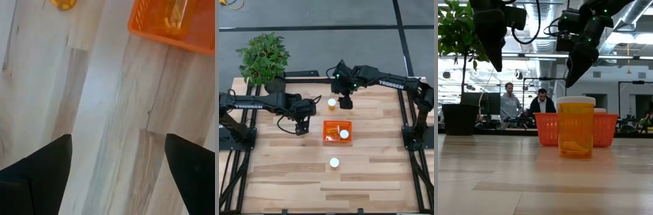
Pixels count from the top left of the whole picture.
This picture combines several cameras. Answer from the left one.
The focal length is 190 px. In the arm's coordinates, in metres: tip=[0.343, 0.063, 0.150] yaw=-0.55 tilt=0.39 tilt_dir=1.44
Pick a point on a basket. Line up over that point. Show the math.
Basket: at (191, 24)
Going straight down, the gripper lands at: (129, 123)
Error right in the picture ≈ 0.078 m
Error up in the picture ≈ 0.125 m
Picture right, in the arm's axes = (cos(yaw), sin(yaw)) = (cos(-0.55), sin(-0.55)) = (0.853, -0.523)
Picture up, in the arm's axes = (-sin(yaw), cos(yaw)) = (0.523, 0.853)
Move = error right · picture right + error up · picture up = 0.078 · (0.853, -0.523) + 0.125 · (0.523, 0.853) = (0.132, 0.066) m
Goal = tip + move = (0.343, 0.063) + (0.132, 0.066) = (0.475, 0.129) m
Distance to move = √(0.132² + 0.066²) = 0.148 m
Lined up already (within 0.02 m)? 0.148 ≥ 0.02, so no
